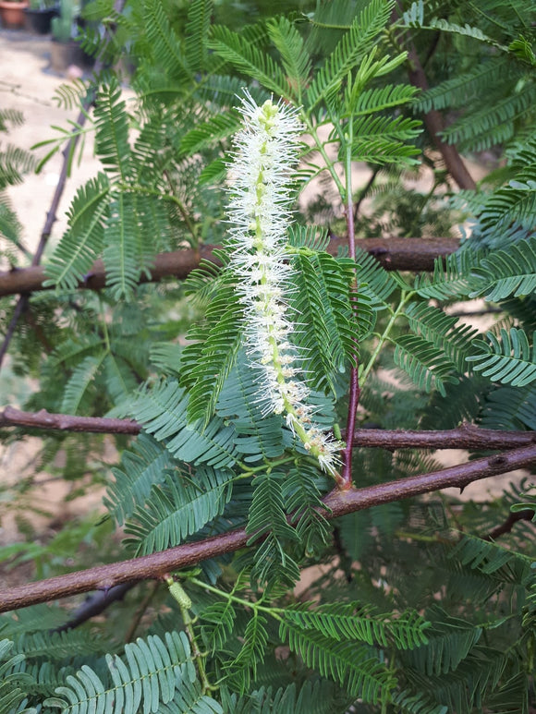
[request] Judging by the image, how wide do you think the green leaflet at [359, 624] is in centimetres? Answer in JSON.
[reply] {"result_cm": 0.9}
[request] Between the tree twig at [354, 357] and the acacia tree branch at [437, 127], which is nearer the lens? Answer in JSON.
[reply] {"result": "tree twig"}
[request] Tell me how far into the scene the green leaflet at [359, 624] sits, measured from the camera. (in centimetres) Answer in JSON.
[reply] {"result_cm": 20.9}
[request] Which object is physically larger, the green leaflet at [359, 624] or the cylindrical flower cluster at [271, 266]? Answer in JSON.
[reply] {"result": "cylindrical flower cluster"}
